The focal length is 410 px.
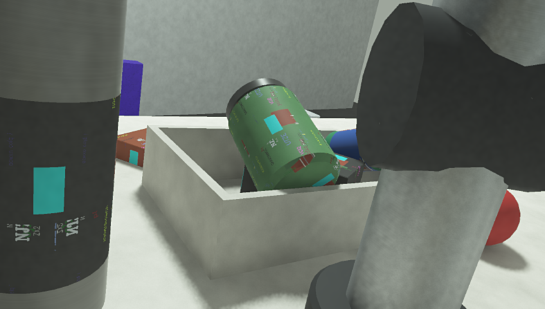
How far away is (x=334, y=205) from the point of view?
40.0 centimetres

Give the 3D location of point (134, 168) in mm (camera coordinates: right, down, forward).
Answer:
(-182, 19, 538)

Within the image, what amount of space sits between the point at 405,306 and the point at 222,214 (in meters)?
0.151

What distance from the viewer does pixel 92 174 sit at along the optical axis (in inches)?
9.45

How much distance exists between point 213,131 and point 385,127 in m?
0.314

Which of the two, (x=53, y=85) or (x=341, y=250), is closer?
(x=53, y=85)

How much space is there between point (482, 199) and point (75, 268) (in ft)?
0.809

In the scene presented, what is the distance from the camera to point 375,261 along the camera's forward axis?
0.882 ft

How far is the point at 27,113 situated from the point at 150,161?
26.6 cm

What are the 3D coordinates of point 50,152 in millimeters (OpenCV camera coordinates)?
(-118, -1, 217)

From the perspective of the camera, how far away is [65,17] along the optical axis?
0.199 metres

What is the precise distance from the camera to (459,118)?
20.7 cm

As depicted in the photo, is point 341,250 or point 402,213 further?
point 341,250

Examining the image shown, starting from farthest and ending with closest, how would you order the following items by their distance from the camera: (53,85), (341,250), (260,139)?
(341,250)
(260,139)
(53,85)

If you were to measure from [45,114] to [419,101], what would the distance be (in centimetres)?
18.8

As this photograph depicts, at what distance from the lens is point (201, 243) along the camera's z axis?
0.360 meters

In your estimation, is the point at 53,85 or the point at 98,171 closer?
the point at 53,85

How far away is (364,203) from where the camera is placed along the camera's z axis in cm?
42.5

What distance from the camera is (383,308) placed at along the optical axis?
267 millimetres

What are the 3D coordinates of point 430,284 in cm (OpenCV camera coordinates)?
(9.7, 8.0, 25.2)

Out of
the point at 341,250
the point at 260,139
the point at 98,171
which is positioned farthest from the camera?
the point at 341,250

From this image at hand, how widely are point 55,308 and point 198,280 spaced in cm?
11.7

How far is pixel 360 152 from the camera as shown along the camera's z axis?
10.70 inches
